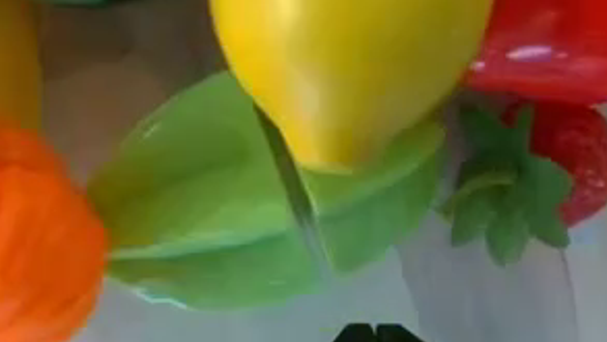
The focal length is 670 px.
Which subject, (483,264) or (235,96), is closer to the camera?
(235,96)

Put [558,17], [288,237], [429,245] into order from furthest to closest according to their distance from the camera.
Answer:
1. [429,245]
2. [288,237]
3. [558,17]

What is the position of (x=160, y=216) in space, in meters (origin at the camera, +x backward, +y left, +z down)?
(-0.128, 0.027, 0.009)

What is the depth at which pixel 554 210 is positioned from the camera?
0.142 metres

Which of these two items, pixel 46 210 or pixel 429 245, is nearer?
pixel 46 210

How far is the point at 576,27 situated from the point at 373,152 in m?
0.038

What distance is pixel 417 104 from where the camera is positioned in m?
0.106

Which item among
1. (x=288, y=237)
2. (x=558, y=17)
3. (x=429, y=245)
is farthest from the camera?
(x=429, y=245)

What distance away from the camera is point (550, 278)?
181mm

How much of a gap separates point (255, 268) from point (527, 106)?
65 mm

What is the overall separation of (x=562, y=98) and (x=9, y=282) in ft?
0.330

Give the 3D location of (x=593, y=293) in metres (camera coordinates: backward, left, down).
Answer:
(-0.183, -0.081, 0.034)

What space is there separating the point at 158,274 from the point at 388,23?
0.068 metres

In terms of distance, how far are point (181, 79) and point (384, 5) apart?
7.9 centimetres

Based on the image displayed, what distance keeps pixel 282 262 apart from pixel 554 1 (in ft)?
0.223

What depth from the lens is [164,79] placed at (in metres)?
0.164

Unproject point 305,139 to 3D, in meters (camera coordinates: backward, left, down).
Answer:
(-0.104, 0.000, -0.005)

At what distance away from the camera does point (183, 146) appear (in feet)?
0.426

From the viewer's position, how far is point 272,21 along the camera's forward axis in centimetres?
9.8

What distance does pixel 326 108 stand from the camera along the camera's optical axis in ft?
0.330

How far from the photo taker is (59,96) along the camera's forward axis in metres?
0.163

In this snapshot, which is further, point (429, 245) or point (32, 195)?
point (429, 245)

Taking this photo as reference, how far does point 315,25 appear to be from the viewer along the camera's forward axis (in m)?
0.096
